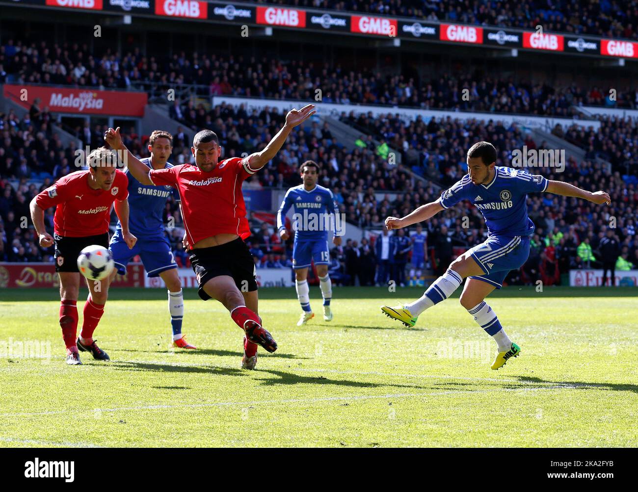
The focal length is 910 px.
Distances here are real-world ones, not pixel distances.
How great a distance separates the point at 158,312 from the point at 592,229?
2550 centimetres

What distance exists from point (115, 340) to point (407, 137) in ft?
105

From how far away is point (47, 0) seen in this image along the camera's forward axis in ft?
122

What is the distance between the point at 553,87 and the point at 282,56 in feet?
58.5

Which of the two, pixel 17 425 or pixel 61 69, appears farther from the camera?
pixel 61 69

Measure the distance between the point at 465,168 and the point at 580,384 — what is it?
33932mm

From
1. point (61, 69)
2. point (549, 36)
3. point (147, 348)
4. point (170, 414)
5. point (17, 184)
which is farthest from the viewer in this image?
point (549, 36)

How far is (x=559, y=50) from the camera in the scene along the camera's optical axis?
166 feet

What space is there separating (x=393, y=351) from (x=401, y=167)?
2896 cm

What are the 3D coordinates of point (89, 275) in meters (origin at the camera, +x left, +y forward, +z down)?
(2.14, 8.52, 0.28)

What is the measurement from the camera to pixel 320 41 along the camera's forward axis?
1907 inches

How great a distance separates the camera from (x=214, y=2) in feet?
136

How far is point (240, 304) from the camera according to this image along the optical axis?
26.7 feet

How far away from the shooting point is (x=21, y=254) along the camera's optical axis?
27.3 m

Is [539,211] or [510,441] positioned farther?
[539,211]

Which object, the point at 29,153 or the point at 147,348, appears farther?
the point at 29,153

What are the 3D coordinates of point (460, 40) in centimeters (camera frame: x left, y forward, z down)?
(-735, 4762, -1071)

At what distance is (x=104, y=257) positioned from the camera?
848 centimetres

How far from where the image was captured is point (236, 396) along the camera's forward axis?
7.16 m

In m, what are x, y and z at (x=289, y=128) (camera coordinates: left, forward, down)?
(0.25, 7.92, -1.02)

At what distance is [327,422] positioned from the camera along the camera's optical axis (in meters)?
5.99

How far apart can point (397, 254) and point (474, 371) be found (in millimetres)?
23467

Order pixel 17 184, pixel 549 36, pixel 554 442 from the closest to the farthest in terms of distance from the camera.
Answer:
pixel 554 442, pixel 17 184, pixel 549 36
